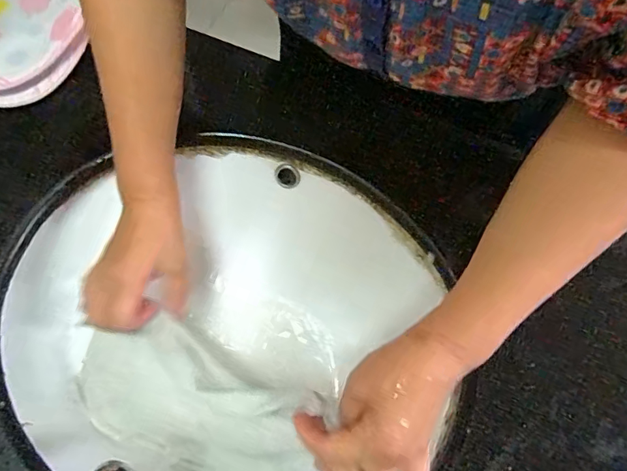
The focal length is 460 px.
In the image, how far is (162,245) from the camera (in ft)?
1.335

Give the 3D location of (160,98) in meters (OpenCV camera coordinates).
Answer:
(-0.134, -0.116, 0.402)

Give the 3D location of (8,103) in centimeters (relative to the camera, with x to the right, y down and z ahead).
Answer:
(-31.5, -13.3, 47.2)

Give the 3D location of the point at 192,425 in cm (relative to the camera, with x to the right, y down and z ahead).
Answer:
(-12.2, 18.9, 44.1)

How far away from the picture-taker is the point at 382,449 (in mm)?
299

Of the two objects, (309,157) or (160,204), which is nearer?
(160,204)

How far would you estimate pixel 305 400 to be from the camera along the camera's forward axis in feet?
1.134

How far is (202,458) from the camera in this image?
45.2 centimetres

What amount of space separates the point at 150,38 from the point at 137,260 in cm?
18.5

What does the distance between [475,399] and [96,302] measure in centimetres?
33.4

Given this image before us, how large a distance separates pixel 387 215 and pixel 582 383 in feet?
0.743

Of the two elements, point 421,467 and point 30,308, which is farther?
point 30,308

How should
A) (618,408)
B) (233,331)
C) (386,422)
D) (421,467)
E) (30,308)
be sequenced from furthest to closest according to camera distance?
1. (233,331)
2. (30,308)
3. (618,408)
4. (421,467)
5. (386,422)

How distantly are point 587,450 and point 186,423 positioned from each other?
1.170ft

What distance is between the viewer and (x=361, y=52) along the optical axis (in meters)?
0.355

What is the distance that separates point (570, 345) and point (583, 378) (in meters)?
0.029

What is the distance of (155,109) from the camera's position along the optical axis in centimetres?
40.1

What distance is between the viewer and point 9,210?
442 millimetres

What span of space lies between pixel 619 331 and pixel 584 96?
0.235 m

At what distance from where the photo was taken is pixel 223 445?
1.374ft

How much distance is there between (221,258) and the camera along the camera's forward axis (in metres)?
0.541

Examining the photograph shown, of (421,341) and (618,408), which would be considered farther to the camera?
(618,408)

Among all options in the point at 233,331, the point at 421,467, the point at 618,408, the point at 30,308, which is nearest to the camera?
the point at 421,467
